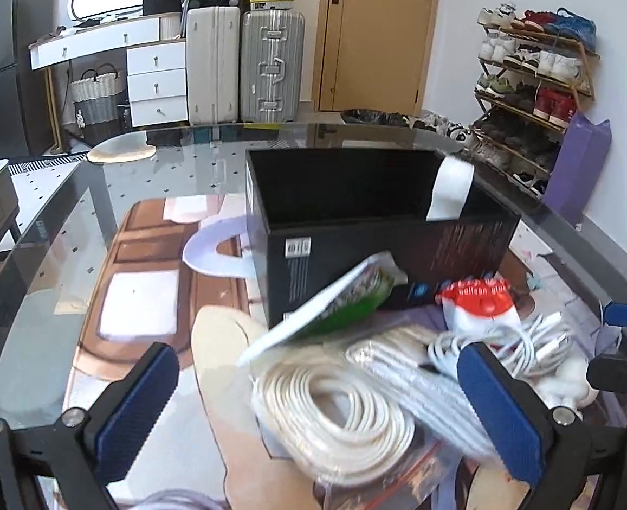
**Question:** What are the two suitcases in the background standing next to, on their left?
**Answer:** a white set of drawers

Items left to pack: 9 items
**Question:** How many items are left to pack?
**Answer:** There are 9 items left to pack.

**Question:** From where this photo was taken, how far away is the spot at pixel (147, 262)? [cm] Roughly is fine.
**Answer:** 24 cm.

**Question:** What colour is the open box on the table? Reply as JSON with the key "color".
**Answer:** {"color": "black"}

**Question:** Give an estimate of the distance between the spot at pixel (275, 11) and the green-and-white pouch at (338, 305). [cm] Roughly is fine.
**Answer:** 190 cm.

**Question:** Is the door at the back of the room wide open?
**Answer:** No, it's closed.

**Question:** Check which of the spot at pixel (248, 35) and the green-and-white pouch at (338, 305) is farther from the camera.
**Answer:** The spot at pixel (248, 35).

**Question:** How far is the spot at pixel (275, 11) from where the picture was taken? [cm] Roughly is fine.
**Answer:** 146 cm.

